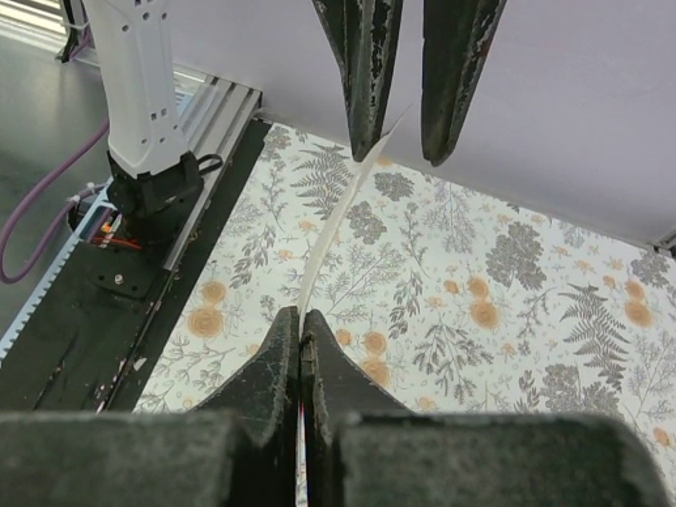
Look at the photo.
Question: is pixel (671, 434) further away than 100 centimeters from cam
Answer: no

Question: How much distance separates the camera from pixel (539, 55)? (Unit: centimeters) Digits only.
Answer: 68.3

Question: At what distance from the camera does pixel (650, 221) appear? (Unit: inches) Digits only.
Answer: 33.9

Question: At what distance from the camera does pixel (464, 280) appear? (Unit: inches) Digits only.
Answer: 27.6

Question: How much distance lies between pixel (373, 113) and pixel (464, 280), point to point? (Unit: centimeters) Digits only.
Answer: 59.5

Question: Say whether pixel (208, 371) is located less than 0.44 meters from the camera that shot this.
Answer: no

